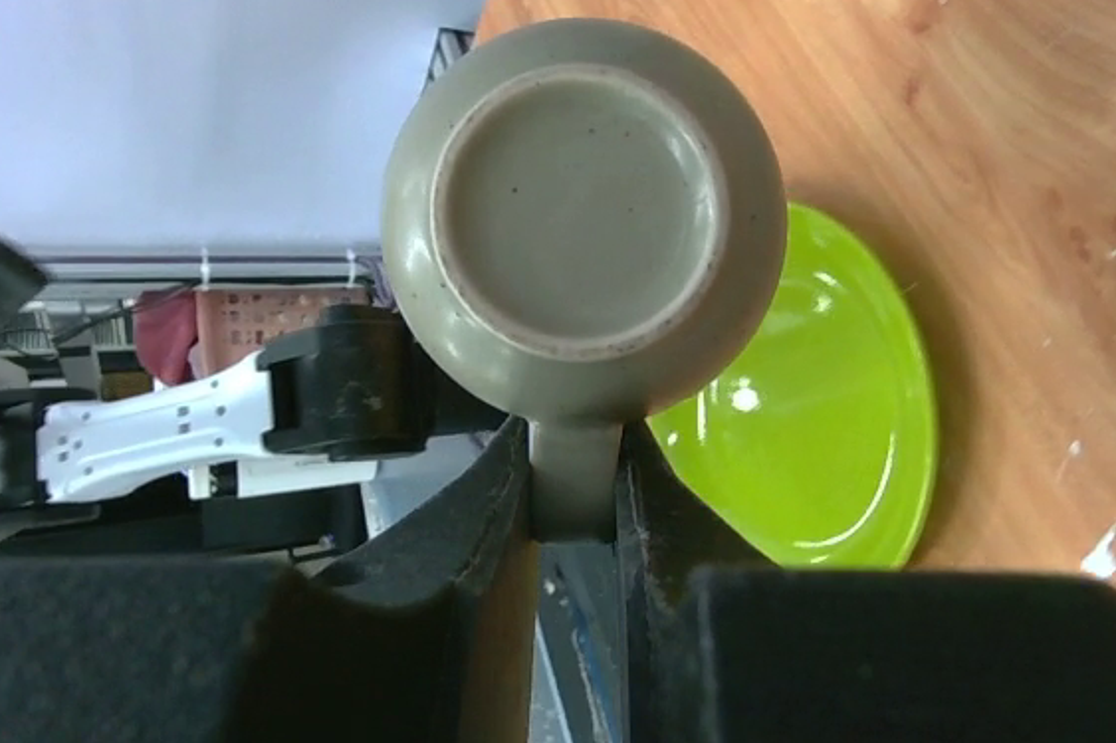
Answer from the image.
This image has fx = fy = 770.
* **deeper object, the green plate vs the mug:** the green plate
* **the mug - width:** 57 mm
